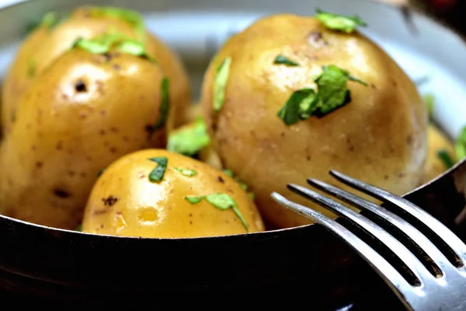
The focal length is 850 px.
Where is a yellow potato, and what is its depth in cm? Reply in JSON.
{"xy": [313, 140], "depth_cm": 20.0}
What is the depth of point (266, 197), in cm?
20.7
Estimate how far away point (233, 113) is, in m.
0.21
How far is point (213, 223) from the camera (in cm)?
18.9
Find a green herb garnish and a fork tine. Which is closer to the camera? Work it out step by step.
Green herb garnish: pixel (319, 99), depth ≈ 20.0 cm
Fork tine: pixel (388, 218), depth ≈ 17.3 cm
Depths: 17.3 < 20.0
Closer: fork tine
